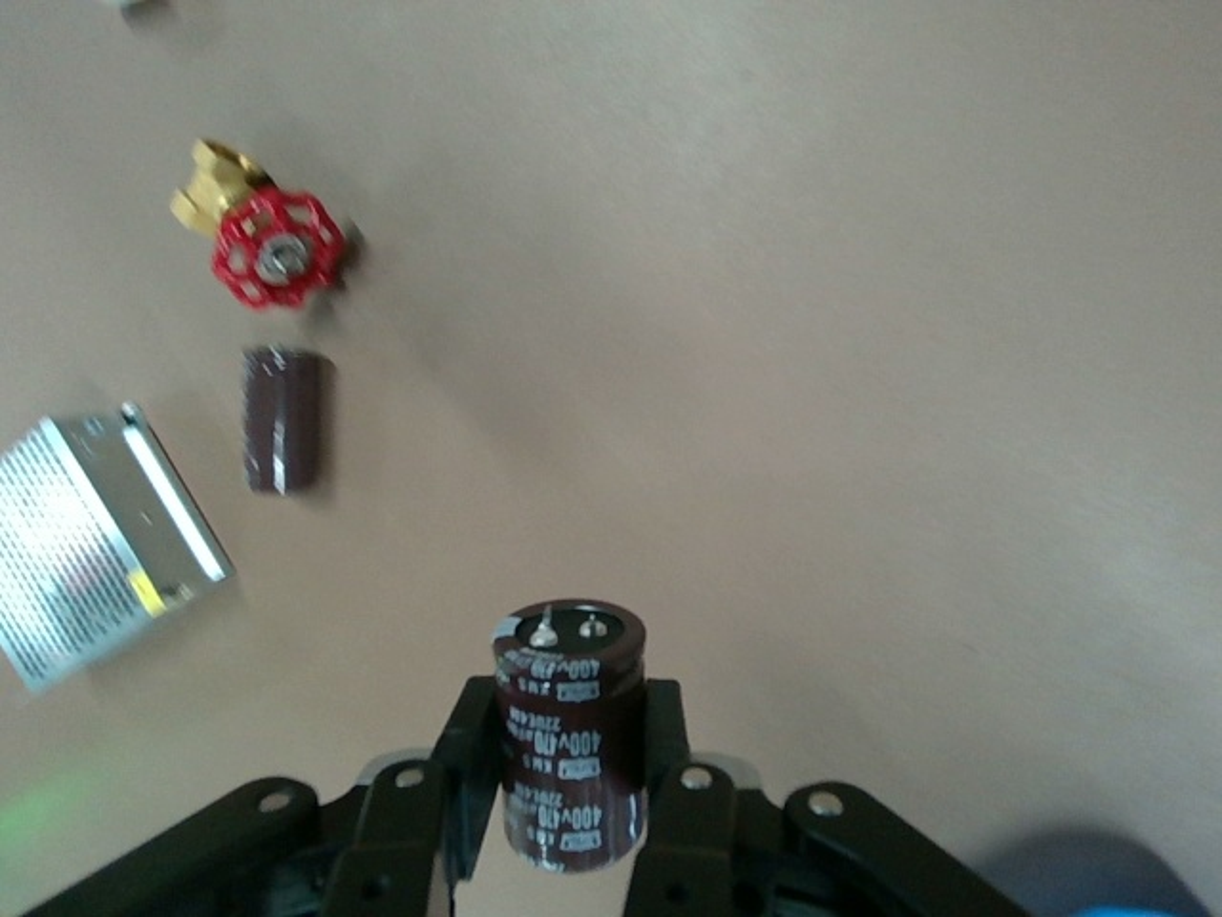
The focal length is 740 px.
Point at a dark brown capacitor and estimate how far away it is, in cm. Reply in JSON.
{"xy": [281, 386], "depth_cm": 31.5}
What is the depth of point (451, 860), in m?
0.117
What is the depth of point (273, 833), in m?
0.103
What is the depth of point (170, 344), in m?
0.352
